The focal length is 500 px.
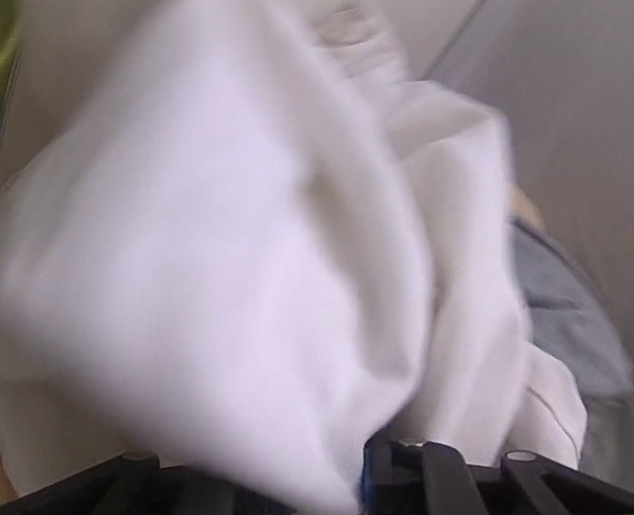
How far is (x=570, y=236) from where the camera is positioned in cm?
43.4

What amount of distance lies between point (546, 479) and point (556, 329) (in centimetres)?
21.3

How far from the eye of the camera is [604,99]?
1.284ft

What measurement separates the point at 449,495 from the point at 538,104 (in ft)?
1.51

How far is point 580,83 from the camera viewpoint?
40.6 centimetres

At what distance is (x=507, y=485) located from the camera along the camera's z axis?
81 millimetres

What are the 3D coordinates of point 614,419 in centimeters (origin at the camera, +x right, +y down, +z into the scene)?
(28.4, 15.0, 39.0)

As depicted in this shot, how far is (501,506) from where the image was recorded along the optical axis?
8.1 cm

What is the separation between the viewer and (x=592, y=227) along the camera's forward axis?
0.41 m

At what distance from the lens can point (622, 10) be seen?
363 mm

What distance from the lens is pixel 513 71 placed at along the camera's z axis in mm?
457

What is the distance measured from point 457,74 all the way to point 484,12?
0.08m

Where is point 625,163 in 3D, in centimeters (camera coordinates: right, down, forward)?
(27.9, -9.1, 38.1)

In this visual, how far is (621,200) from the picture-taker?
388 millimetres

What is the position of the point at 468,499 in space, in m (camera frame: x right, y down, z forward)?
(0.025, 0.040, 0.073)

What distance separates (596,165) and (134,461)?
1.492 ft
